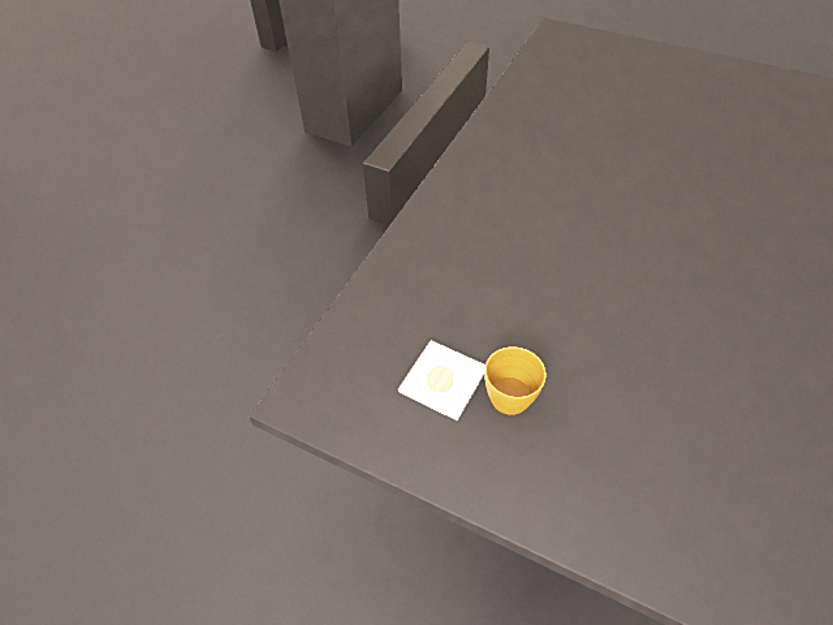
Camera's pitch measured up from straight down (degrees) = 38
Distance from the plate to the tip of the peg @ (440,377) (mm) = 12
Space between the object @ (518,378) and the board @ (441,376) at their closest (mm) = 17
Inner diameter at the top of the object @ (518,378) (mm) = 72
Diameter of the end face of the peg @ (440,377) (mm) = 35
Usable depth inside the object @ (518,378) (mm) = 56
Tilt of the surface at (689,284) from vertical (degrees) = 90
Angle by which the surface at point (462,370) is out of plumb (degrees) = 90
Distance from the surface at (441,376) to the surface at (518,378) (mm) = 104
